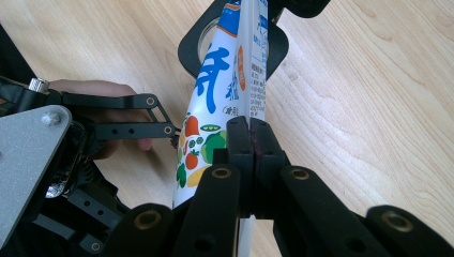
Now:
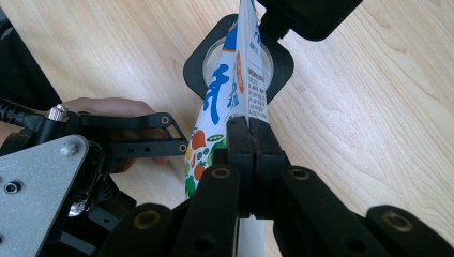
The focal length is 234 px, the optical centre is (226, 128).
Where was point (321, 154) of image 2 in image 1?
[316, 141]
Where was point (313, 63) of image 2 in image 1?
[304, 52]
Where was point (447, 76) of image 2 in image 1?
[430, 63]
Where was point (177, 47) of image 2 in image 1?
[169, 37]
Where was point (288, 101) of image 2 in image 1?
[282, 89]
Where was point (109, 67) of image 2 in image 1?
[99, 58]
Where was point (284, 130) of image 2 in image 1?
[278, 117]
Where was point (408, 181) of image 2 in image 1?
[401, 165]
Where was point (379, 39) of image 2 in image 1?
[366, 28]
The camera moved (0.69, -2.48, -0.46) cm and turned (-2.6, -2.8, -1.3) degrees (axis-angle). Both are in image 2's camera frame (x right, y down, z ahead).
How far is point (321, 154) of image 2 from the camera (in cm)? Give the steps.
In image 1: (316, 141)
Lens distortion: small
With the camera's turn undone = (316, 141) rotated by (2.6, 2.8, 1.3) degrees = (329, 133)
Shift in y = 133 - 154 = -21 px
Pixels from centre = 133 - 128 = 5 px
Depth = (focal length · move down - pixels from centre · move ahead) / shift = (234 · (-2.48) - 5 · (-0.46)) / (-21) = (-580.32 - (-2.3)) / (-21) = -578.02 / (-21) = 27.5 cm
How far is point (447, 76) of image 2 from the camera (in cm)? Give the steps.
In image 1: (430, 63)
Lens distortion: small
With the camera's turn undone = (430, 63) rotated by (2.6, 2.8, 1.3) degrees = (456, 53)
Shift in y = 53 - 76 = -23 px
Pixels from centre = 53 - 128 = -75 px
Depth = (focal length · move down - pixels from centre · move ahead) / shift = (234 · (-2.48) - (-75) · (-0.46)) / (-23) = (-580.32 - 34.5) / (-23) = -614.82 / (-23) = 26.7 cm
